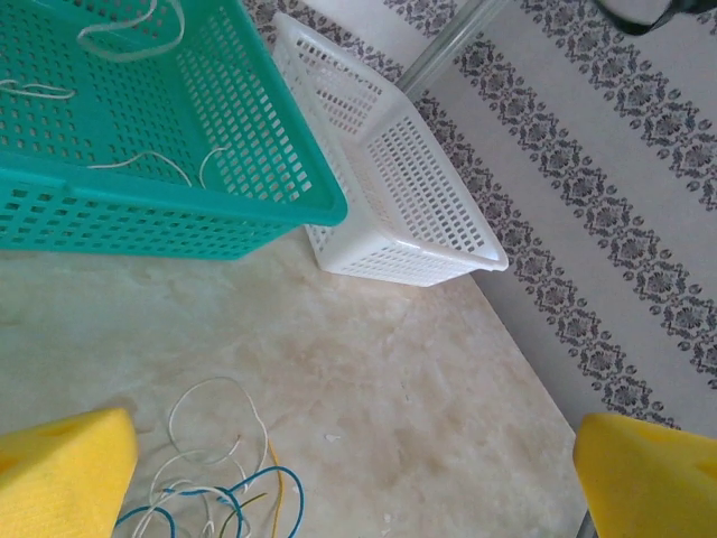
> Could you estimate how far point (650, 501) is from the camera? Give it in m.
approx. 0.072m
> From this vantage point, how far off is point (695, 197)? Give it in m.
approx. 0.599m
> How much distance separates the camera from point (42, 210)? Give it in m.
approx. 0.225m
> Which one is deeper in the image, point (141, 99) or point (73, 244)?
point (141, 99)
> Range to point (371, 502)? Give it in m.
approx. 0.328m
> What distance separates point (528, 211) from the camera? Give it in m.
approx. 0.738m
